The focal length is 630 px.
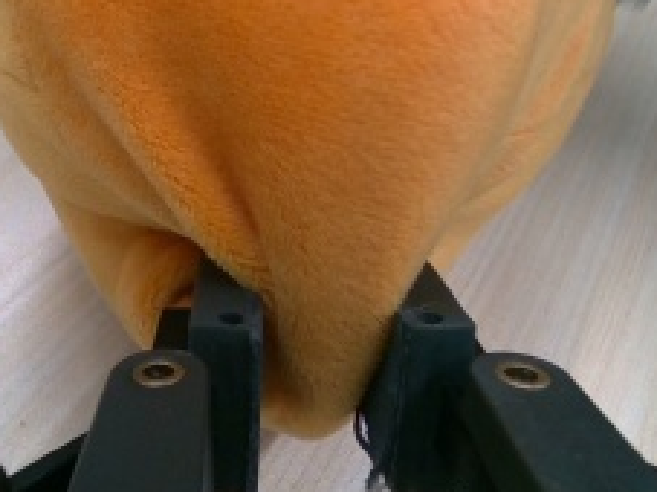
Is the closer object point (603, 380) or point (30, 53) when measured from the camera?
point (30, 53)

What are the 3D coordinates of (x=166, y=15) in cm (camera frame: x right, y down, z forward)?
(-1.8, -2.5, 6.6)

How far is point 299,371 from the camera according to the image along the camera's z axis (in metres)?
0.089

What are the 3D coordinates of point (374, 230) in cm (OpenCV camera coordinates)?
(0.5, -0.2, 7.6)

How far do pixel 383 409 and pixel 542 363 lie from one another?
20 mm

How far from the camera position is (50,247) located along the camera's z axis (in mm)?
146

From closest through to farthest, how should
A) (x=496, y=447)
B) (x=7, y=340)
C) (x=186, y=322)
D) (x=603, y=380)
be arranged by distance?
(x=496, y=447), (x=186, y=322), (x=7, y=340), (x=603, y=380)

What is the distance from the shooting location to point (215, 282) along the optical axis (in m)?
0.084

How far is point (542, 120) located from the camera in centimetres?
9.4

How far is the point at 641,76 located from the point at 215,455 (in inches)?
10.16

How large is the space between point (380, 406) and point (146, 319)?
40mm

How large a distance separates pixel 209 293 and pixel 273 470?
6.5 centimetres

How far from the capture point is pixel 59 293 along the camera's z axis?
14.0cm

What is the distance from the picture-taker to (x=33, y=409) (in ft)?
0.404

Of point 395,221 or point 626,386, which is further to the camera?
point 626,386

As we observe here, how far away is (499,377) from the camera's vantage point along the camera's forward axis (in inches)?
2.87

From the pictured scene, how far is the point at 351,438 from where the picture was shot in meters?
0.141
